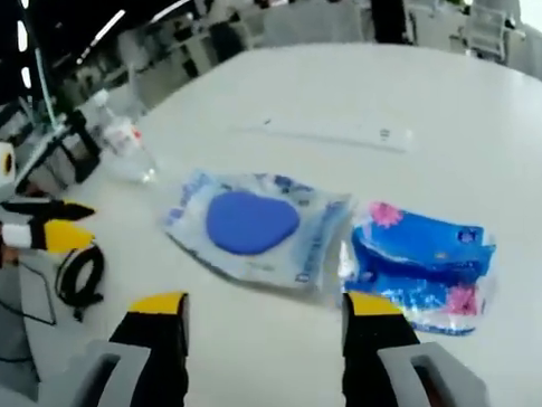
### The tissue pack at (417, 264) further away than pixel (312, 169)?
No

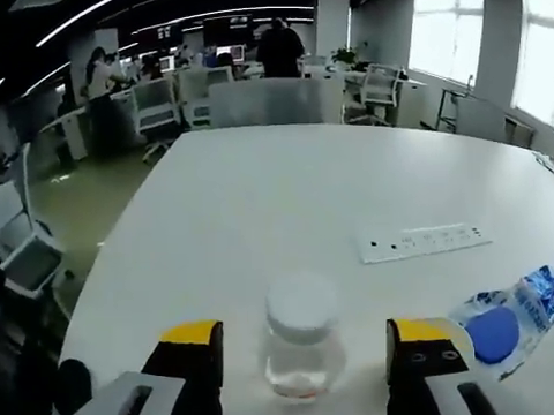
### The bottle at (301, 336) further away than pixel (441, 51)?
No

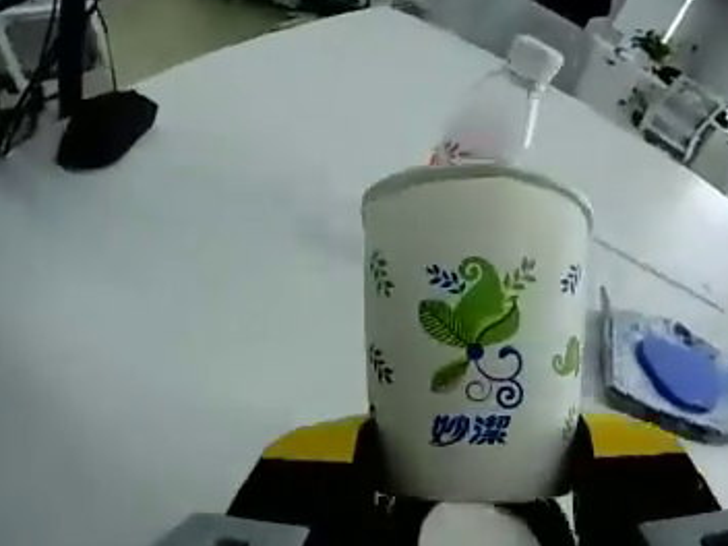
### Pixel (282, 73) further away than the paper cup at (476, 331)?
Yes

